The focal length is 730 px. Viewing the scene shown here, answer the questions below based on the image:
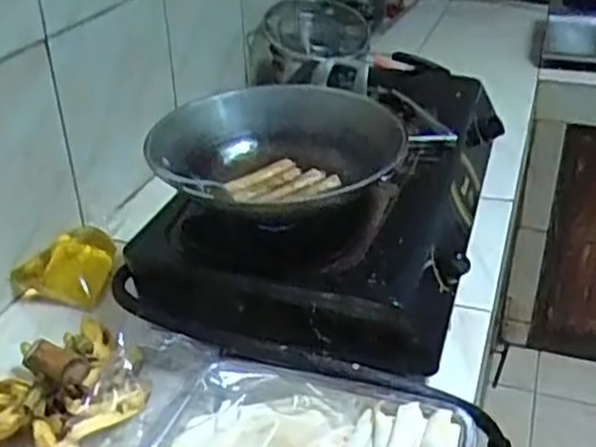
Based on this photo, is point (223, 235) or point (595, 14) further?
point (595, 14)

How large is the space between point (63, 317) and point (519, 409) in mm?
1238

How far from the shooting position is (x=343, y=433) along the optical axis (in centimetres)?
71.5

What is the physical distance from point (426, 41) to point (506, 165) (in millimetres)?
1062

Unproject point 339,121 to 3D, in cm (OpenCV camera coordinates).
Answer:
(5.2, -12.7, 90.5)

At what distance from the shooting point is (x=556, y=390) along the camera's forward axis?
182.5cm

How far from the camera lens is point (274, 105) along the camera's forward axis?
96.9 cm

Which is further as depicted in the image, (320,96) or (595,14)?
(595,14)

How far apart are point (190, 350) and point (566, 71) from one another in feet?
3.717

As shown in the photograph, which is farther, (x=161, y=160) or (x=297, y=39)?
(x=297, y=39)

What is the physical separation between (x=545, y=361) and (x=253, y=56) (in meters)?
1.147

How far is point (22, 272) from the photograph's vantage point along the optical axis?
0.946 meters

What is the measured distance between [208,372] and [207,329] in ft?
0.208

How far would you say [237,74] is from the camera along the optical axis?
1388mm

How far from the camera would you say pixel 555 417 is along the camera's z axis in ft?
5.804

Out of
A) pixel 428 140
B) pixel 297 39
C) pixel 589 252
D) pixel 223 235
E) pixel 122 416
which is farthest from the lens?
pixel 589 252

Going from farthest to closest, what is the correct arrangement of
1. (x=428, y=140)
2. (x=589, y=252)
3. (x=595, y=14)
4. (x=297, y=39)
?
(x=589, y=252) → (x=595, y=14) → (x=297, y=39) → (x=428, y=140)

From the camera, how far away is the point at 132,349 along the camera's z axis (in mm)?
804

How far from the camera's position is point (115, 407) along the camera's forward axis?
0.732 meters

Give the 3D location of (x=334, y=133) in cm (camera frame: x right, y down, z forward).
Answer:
(4.6, -11.4, 91.5)

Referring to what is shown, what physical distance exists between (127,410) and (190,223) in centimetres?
21.1

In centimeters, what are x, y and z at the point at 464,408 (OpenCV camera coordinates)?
(16.9, 18.8, 72.7)

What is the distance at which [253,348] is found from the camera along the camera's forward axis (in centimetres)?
79.2
